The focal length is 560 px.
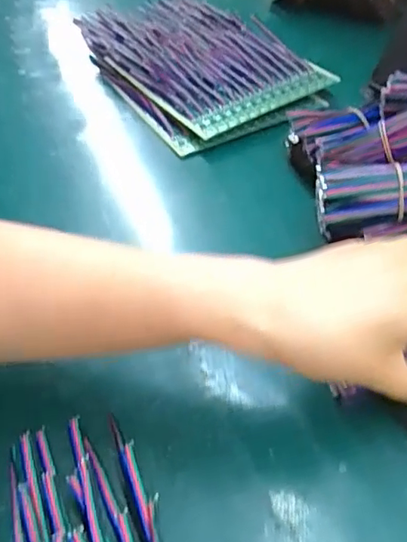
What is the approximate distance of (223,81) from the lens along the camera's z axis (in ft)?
1.89

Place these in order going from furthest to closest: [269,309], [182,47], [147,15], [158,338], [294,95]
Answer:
[147,15] → [182,47] → [294,95] → [158,338] → [269,309]

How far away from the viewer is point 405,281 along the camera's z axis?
27.1 cm

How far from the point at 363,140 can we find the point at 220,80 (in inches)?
8.37

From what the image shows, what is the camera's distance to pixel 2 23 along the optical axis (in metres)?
0.75

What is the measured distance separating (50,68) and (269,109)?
287 millimetres

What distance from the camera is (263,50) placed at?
1.987 feet

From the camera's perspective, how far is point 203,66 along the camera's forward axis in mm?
593

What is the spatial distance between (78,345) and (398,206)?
21.5cm

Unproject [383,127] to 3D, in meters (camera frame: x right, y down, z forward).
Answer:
(0.134, -0.107, 0.412)

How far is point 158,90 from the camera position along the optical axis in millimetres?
575

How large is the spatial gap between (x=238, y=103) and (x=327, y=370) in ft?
1.11

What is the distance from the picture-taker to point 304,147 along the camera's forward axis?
1.499 ft

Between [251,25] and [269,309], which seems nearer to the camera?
[269,309]

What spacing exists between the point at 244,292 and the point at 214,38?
440mm

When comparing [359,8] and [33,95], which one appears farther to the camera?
[359,8]

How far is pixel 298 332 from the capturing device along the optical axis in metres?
0.27

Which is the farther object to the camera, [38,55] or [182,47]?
[38,55]

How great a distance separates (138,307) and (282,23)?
61.3cm

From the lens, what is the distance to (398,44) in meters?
0.56

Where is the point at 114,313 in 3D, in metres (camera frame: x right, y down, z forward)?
(-0.045, 0.021, 0.287)

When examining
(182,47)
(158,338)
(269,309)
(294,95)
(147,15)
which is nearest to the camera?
(269,309)

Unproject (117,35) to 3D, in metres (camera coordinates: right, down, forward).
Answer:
(-0.095, -0.262, 0.627)
